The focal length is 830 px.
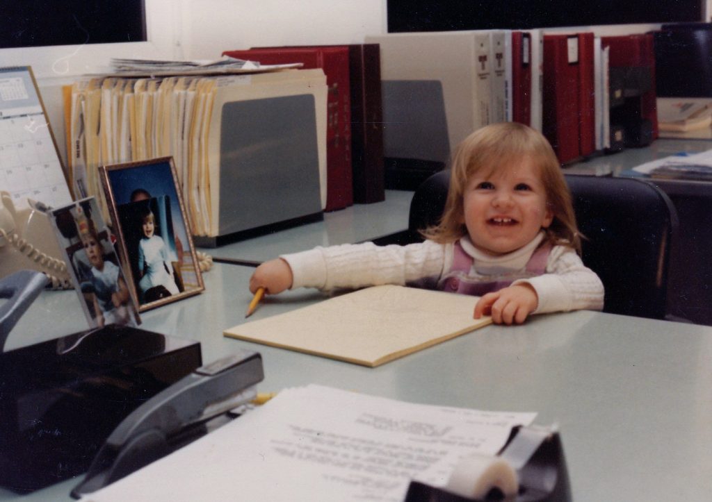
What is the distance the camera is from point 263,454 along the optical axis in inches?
27.0

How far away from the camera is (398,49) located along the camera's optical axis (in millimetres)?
2283

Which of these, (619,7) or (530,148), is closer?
(530,148)

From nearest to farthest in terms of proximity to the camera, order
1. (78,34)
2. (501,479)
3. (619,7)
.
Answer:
1. (501,479)
2. (78,34)
3. (619,7)

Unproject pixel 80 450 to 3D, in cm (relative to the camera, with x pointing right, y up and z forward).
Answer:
(-25, -18, 75)

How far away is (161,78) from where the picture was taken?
1.68 meters

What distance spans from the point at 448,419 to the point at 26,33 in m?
1.42

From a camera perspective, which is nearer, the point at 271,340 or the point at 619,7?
the point at 271,340

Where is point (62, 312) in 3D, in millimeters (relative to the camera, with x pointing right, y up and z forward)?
(-449, -94, 1265)

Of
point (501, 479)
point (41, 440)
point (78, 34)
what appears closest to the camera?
point (501, 479)

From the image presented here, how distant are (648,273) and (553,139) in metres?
1.25

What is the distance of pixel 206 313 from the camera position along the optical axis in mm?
1235

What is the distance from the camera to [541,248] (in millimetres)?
1458

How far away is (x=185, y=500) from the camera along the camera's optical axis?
0.61 meters

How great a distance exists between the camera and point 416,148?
90.4 inches

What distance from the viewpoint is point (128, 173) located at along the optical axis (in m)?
1.29

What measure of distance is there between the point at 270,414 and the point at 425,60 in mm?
1640

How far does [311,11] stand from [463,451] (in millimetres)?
1982

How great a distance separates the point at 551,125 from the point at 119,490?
7.03 ft

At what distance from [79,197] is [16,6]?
1.37 feet

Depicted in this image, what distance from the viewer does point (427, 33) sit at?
2244 millimetres

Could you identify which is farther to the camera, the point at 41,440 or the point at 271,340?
the point at 271,340

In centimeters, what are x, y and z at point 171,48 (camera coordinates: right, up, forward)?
(-48, 52, 214)
